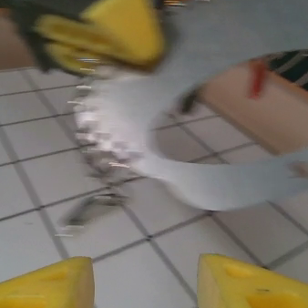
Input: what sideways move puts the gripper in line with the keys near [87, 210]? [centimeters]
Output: The off-center distance of the keys near [87, 210] from the gripper centerline is 6.8 cm to the left.
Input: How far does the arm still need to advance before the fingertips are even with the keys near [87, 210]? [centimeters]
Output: The remaining forward travel before the fingers are even with the keys near [87, 210] is 30.2 cm.
